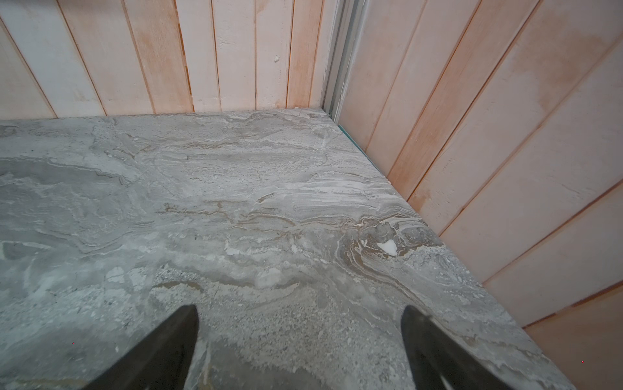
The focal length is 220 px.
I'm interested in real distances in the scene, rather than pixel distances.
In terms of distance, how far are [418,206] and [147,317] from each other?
0.369 m

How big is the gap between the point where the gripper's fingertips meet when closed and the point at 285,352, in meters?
0.089

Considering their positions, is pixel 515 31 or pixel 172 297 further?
pixel 515 31

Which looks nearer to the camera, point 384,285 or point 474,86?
point 384,285

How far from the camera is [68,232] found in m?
0.202

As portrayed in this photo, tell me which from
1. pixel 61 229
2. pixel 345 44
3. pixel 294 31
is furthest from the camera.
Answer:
pixel 345 44

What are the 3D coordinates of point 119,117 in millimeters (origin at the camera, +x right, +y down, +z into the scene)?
(-288, -112, 349)

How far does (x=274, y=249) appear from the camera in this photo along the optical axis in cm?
22.0

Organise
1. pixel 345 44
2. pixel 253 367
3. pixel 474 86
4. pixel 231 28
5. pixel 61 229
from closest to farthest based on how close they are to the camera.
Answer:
pixel 253 367 → pixel 61 229 → pixel 474 86 → pixel 231 28 → pixel 345 44

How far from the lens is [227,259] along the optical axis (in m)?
0.205

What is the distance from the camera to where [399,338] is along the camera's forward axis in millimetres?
178

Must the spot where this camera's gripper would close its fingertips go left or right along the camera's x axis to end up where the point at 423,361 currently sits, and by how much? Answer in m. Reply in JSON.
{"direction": "right", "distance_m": 0.045}

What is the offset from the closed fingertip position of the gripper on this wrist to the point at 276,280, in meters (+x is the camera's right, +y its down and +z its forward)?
(-0.021, 0.024, 0.103)

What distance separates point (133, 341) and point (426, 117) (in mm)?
403

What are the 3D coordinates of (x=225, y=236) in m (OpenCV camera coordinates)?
(-0.075, 0.042, 0.222)

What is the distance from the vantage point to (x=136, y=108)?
0.355 metres

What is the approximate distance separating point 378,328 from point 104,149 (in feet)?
1.242

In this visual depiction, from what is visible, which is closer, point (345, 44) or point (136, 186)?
point (136, 186)

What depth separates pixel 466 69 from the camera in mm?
264

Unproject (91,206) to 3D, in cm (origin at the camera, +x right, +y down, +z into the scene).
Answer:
(-21.5, 1.4, 22.5)

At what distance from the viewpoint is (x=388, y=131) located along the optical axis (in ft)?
1.287

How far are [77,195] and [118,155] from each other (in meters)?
0.071

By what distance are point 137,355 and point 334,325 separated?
0.147m

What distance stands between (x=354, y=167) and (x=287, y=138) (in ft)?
0.400

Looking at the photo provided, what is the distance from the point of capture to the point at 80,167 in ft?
0.856

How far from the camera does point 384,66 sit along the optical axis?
37.5 centimetres

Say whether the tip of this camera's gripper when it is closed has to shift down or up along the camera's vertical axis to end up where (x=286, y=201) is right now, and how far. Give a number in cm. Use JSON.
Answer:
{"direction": "up", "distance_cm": 4.1}
